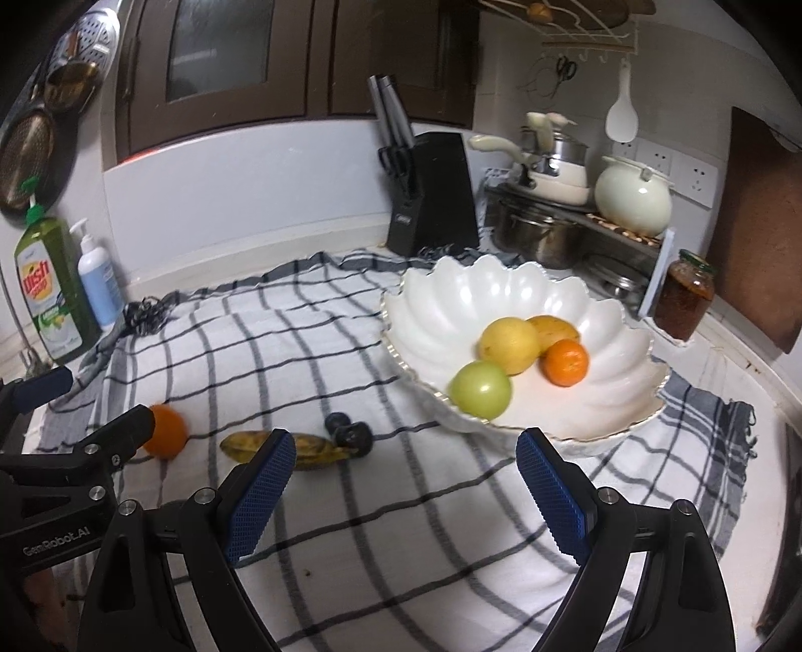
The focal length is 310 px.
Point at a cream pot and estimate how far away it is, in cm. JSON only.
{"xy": [634, 200], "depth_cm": 37.5}
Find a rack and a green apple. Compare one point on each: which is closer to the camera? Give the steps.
Rack: at (619, 232), depth ≈ 39.9 cm
Green apple: at (480, 390), depth ≈ 22.5 cm
Comparison: 22.5 < 39.9
Answer: green apple
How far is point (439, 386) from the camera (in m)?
0.271
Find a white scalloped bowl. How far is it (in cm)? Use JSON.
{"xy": [501, 296], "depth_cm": 37.3}
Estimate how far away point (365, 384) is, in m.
0.286
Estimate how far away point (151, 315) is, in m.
0.330
